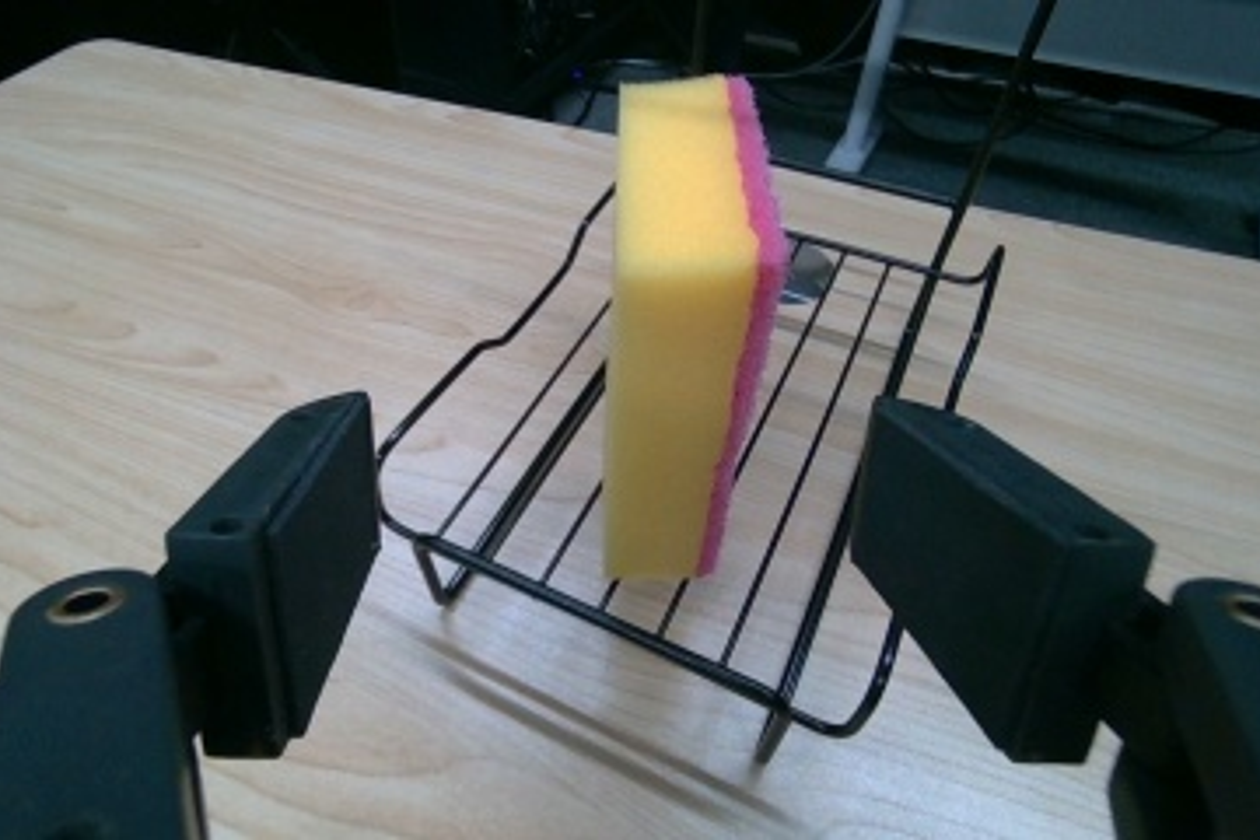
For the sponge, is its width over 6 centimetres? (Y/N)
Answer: N.
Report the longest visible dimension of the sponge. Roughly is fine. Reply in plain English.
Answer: Estimated 12 centimetres.
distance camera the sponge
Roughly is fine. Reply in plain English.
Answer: Around 13 centimetres.
